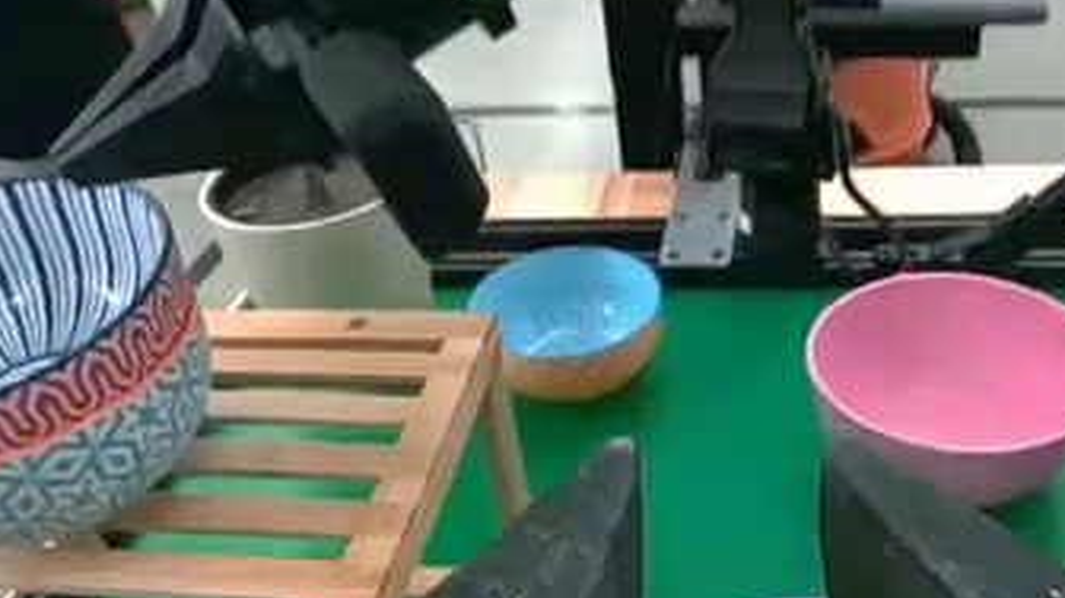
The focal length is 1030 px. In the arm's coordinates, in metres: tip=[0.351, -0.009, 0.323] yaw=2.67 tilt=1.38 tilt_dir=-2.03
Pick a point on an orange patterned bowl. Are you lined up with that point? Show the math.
Orange patterned bowl: at (42, 396)
Spot straight below the gripper: below the image
Gap right in the image ≈ -0.184 m
Gap up in the image ≈ 0.149 m
Image right, in the arm's axes = (cos(yaw), sin(yaw)) = (cos(2.67), sin(2.67)) = (-0.891, 0.454)
Image up, in the arm's axes = (-sin(yaw), cos(yaw)) = (-0.454, -0.891)
Move = gap right × image right + gap up × image up = -0.184 × (-0.891, 0.454) + 0.149 × (-0.454, -0.891) = (0.096, -0.216) m
New position = tip + move = (0.351, -0.009) + (0.096, -0.216) = (0.447, -0.225) m
Distance to move = √(0.096² + (-0.216)²) = 0.236 m
Lined up (within 0.02 m)? 0.236 ≥ 0.02, so no
